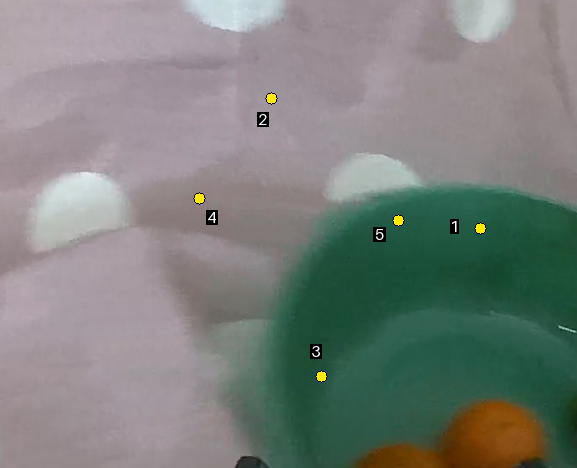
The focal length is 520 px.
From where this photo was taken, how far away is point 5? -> 0.227 meters
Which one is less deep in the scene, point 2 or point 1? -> Point 1
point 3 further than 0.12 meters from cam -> Yep
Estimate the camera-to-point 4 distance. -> 0.344 meters
